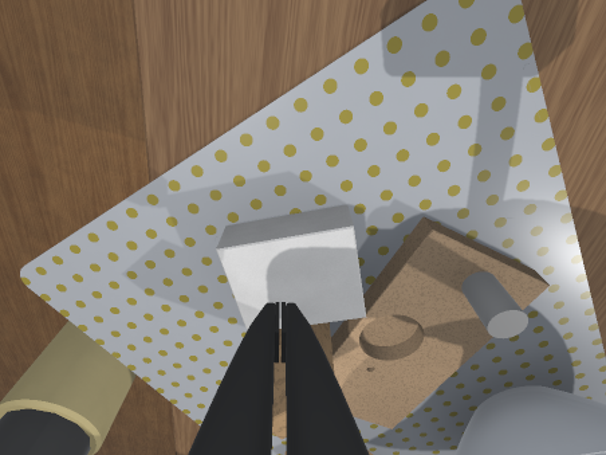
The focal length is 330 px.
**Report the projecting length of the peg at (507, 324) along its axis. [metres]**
0.03 m

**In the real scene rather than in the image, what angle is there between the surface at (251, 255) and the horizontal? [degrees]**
0 deg

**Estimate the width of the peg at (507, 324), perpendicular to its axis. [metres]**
0.02 m

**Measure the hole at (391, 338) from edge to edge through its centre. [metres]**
0.04 m

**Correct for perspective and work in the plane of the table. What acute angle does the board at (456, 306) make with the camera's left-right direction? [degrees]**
63 deg

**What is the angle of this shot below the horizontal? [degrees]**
61 deg

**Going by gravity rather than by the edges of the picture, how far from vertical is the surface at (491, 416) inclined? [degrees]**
39 deg

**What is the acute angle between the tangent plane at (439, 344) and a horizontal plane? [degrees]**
0 deg

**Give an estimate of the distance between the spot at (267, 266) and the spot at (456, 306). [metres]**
0.12 m

